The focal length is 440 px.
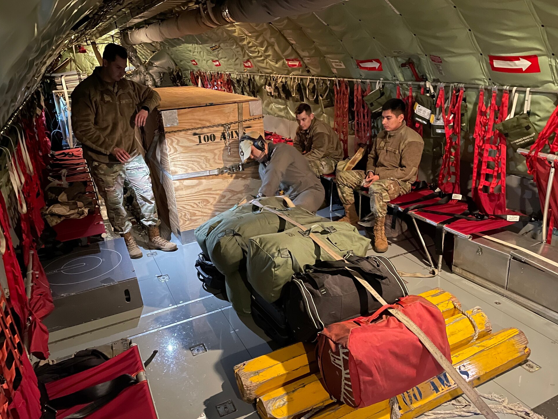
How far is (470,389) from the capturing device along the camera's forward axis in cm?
225

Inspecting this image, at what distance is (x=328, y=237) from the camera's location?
128 inches

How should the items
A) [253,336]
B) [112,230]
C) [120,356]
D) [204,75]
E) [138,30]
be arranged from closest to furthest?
[120,356] → [253,336] → [112,230] → [138,30] → [204,75]

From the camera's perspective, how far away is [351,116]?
6732 millimetres

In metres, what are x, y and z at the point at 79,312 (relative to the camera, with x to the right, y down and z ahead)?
(-1.78, 0.92, 3.87)

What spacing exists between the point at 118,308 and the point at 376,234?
290 cm

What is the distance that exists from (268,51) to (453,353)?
650 centimetres

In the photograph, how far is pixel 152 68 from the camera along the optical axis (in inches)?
537

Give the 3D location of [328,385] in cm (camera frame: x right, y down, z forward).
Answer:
(28, 100, 248)

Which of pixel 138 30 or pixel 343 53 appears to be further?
pixel 138 30

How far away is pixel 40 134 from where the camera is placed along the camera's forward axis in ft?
23.2

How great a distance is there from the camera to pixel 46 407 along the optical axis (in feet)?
7.45

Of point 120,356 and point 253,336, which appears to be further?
point 253,336

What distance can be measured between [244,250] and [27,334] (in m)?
1.59

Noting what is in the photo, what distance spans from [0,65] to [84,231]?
366cm

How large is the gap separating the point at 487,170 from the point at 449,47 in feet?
4.38

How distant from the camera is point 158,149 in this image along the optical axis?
5.33 m

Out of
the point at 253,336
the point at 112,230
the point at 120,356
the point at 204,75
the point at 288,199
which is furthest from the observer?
the point at 204,75

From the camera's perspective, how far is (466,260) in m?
4.33

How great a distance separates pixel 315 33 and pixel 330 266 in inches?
176

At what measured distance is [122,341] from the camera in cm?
312

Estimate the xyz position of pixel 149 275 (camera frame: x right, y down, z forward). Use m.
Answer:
(-1.41, 0.72, 4.76)

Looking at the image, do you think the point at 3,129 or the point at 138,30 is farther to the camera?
the point at 138,30
